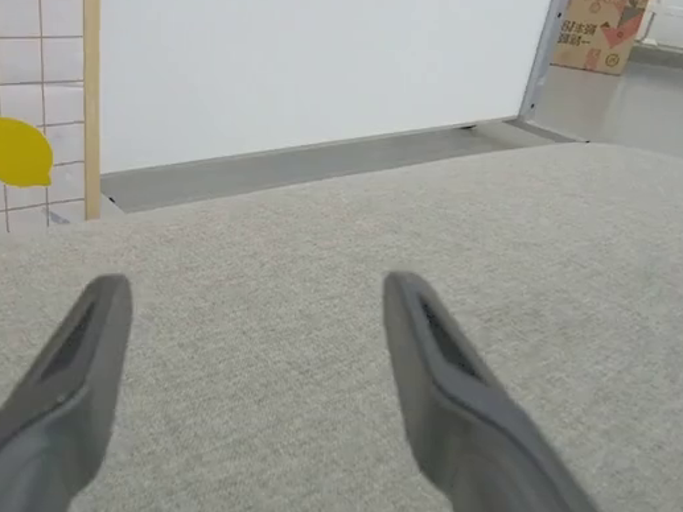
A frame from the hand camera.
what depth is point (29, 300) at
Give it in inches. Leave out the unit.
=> 7.6
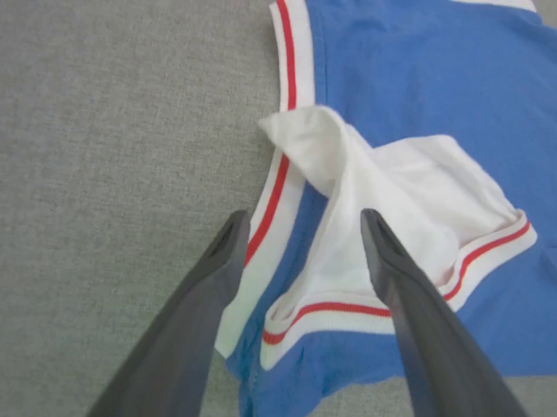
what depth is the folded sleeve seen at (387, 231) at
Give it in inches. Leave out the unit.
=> 3.7
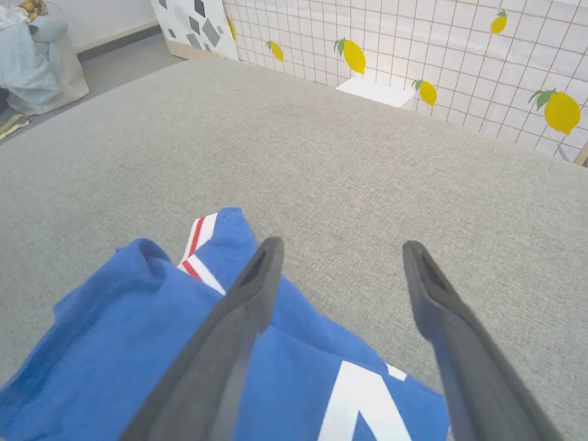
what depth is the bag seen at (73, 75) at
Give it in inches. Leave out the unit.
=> 50.8
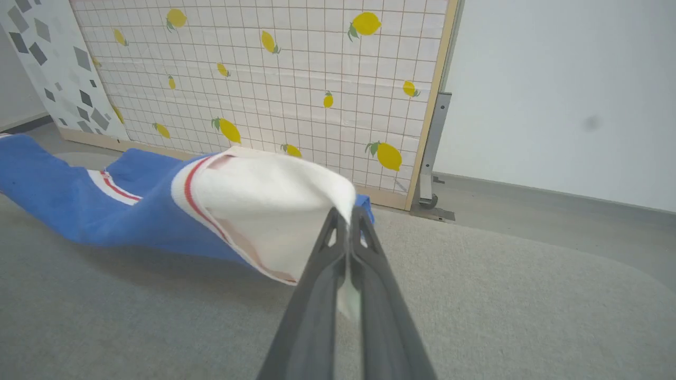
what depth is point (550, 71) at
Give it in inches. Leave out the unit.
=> 26.5
